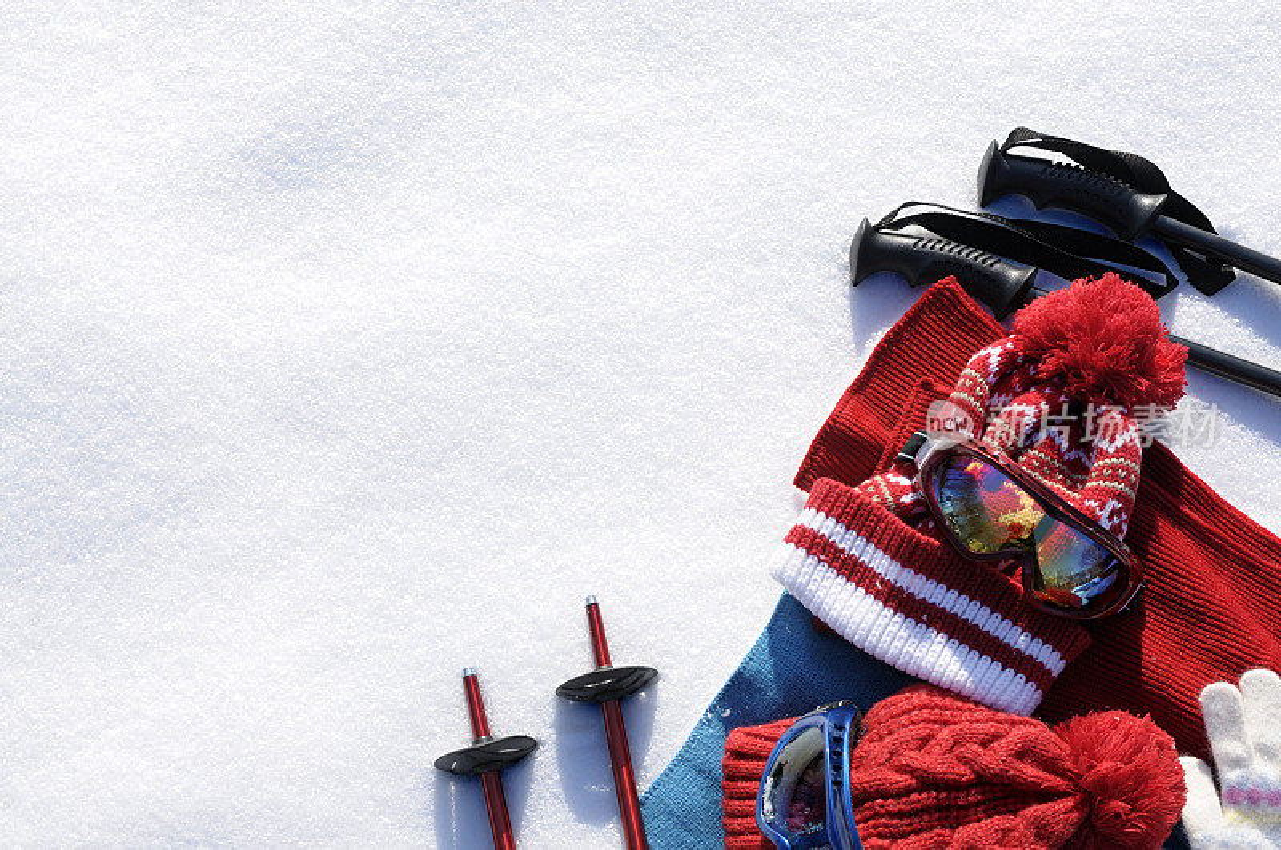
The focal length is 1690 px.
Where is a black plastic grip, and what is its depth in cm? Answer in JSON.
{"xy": [1068, 191], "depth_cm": 119.1}
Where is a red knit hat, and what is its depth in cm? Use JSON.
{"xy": [1048, 442], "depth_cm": 110.4}
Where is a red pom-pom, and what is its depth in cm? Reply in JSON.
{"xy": [1104, 344], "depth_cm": 108.4}
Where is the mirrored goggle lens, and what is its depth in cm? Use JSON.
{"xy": [1025, 530], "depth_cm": 108.6}
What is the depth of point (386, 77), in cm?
126.5
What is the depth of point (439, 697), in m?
1.171
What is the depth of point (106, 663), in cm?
118.5
